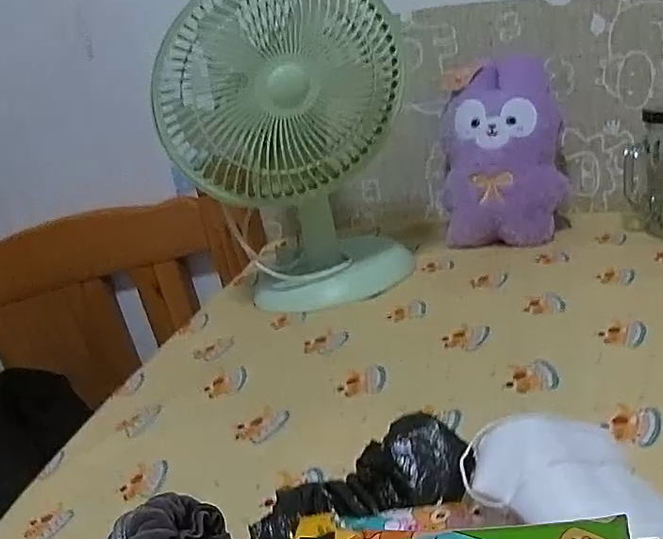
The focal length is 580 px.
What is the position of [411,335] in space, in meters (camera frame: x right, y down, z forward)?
(0.063, 0.052, 0.451)

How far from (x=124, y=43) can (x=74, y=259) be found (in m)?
0.347

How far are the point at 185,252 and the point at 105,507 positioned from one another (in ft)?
1.756

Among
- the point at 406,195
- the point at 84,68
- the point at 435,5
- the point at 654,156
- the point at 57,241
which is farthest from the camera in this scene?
the point at 57,241

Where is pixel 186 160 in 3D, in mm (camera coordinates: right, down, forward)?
(-124, -94, 477)

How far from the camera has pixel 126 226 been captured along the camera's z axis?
85.2cm

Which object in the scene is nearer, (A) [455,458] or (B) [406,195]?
(A) [455,458]

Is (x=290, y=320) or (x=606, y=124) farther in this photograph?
(x=606, y=124)

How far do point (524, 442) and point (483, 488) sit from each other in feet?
0.081

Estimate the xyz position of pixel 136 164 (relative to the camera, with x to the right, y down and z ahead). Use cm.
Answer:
(-29.9, -16.7, 84.2)

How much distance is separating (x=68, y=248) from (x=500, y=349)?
0.765m

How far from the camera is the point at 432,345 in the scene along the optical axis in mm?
426

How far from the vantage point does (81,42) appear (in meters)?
0.803

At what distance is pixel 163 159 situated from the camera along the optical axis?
0.825m

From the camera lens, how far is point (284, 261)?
24.41 inches

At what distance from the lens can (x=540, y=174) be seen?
58.1 cm

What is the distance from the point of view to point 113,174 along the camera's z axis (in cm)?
85.9

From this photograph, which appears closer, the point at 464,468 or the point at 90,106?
the point at 464,468

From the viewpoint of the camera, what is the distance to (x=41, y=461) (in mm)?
761

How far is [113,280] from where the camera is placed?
91.6cm

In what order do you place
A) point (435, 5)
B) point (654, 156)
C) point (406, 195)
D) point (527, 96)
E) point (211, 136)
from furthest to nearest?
point (406, 195)
point (435, 5)
point (527, 96)
point (654, 156)
point (211, 136)

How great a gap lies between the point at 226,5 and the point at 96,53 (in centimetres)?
47.2

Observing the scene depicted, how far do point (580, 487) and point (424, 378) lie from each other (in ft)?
0.648
